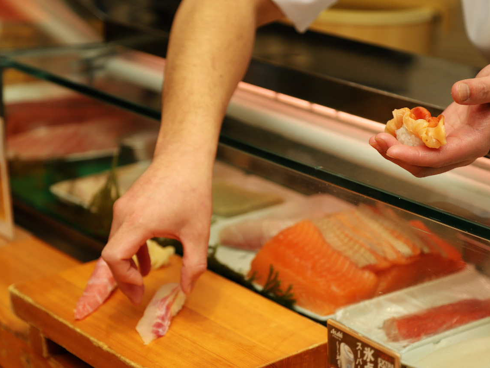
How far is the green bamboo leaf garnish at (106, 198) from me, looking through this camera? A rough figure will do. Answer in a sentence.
Along the camera's viewing axis, the green bamboo leaf garnish at (106, 198) is 1.10 m out.

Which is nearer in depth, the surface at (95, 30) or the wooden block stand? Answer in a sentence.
For the surface at (95, 30) versus the wooden block stand, closer to the camera is the wooden block stand.

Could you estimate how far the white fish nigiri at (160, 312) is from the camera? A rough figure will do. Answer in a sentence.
Along the camera's viewing axis, the white fish nigiri at (160, 312) is 0.84 m out.

